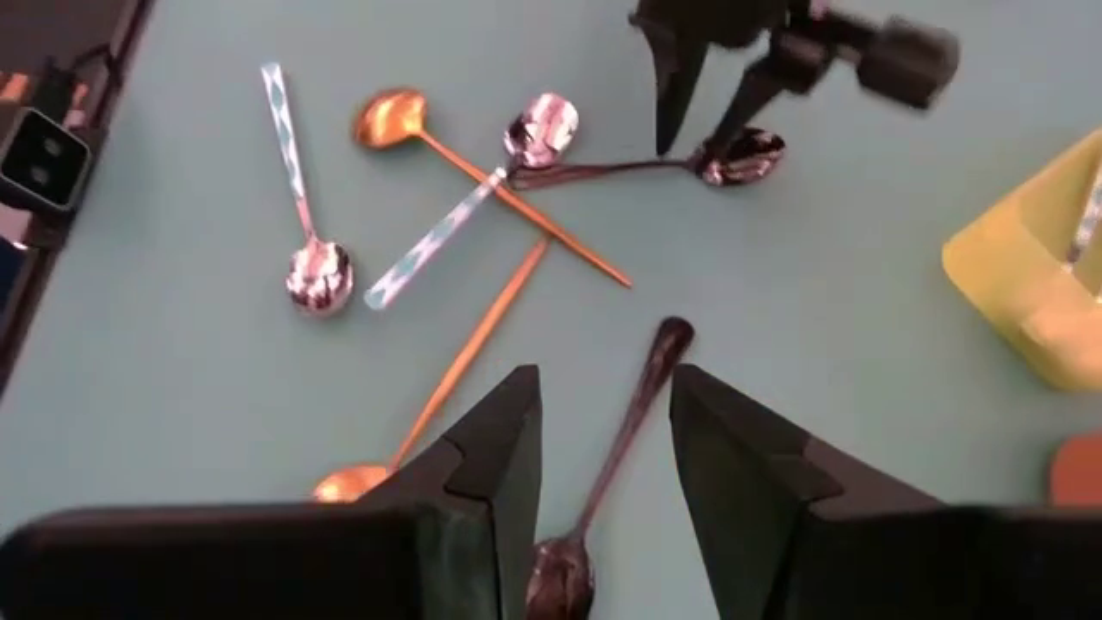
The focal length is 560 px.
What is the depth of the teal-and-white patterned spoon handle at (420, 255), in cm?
33.1
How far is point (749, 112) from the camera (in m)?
0.270
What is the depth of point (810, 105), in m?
0.377
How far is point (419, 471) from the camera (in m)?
0.066
